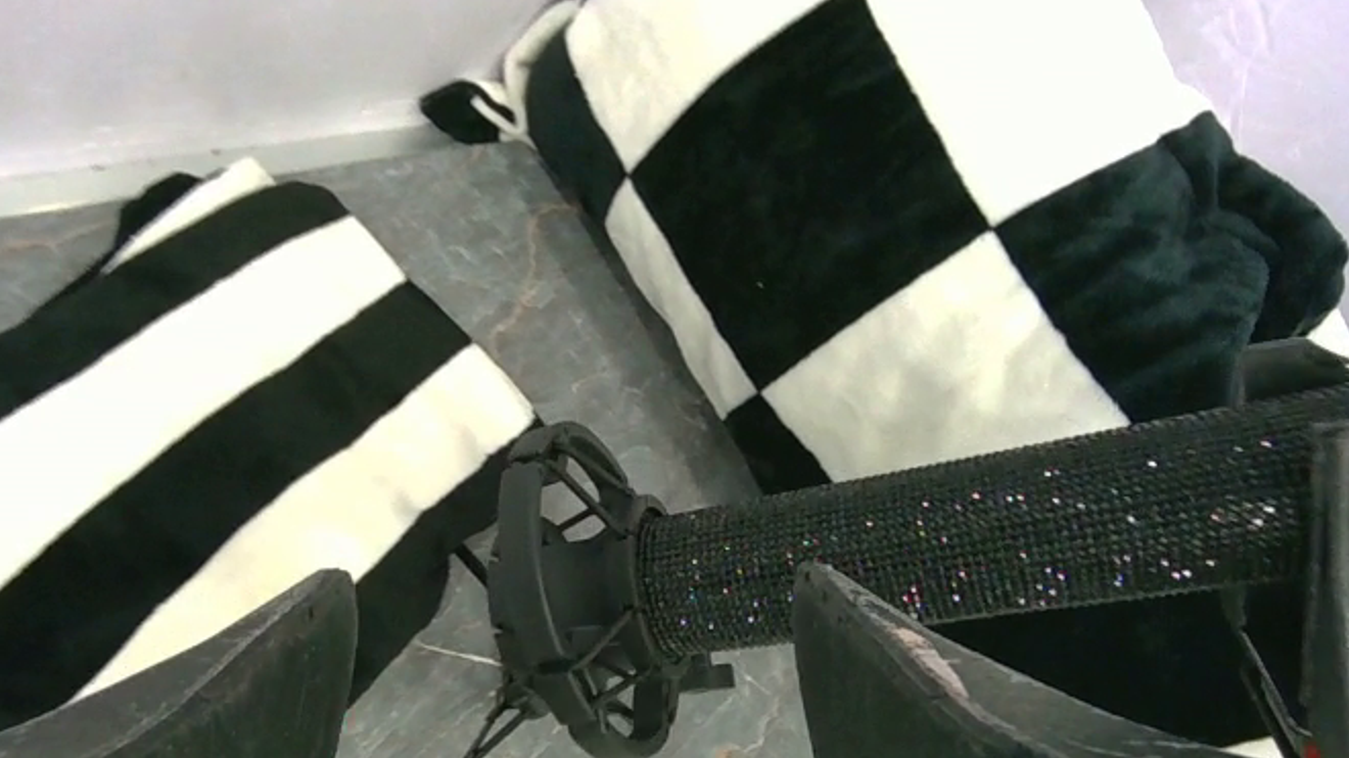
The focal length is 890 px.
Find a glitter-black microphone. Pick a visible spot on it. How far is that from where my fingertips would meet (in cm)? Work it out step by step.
Where the fingertips would meet: at (570, 585), depth: about 14.9 cm
Glitter-black microphone: at (1143, 511), depth: about 18.6 cm
Ahead = object depth - fingertip depth = 18.6 - 14.9 = 3.7 cm
Right of the fingertips: about 12.1 cm
Down from the fingertips: about -1.1 cm
Straight-line distance = sqrt(ahead^2 + right^2 + down^2) = sqrt(3.7^2 + 12.1^2 + (-1.1)^2) = 12.7 cm
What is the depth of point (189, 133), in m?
0.509
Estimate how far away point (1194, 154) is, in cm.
43.4
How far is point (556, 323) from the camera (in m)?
0.590
